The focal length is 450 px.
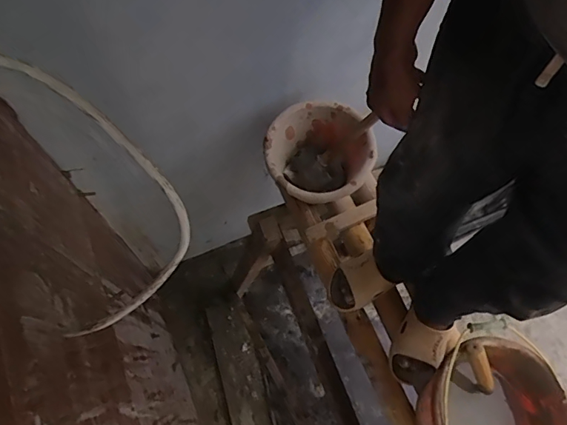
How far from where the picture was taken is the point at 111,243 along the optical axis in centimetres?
136.8

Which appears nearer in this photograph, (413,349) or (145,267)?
(413,349)

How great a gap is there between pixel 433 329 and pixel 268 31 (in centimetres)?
71.8

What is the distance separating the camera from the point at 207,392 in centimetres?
178.2

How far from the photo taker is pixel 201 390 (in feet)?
5.838

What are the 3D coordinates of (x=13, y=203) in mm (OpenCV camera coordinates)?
(-382, -12, 634)

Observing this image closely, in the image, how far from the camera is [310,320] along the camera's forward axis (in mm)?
1156

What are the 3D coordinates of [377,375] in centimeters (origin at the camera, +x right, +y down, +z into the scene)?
(20.8, 35.9, 100.3)

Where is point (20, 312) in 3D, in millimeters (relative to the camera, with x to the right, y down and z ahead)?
(-323, 123, 553)

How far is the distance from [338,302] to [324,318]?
92.9 centimetres

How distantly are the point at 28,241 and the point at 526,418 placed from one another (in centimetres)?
97.6

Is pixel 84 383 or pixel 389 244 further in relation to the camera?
pixel 389 244

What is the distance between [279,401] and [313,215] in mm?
1003

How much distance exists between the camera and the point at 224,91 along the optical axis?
39.48 inches

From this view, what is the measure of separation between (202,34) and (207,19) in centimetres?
3.5

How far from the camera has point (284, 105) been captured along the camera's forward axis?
1.160 meters

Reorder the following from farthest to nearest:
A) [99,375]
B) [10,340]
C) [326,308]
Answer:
[326,308], [99,375], [10,340]

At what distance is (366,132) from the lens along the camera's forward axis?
1.036 metres

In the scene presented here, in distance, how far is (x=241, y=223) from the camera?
1762 mm

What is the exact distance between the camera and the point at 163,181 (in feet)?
1.131

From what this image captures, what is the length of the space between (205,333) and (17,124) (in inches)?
50.84

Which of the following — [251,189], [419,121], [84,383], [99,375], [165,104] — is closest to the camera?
[419,121]

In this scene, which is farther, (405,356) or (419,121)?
(405,356)
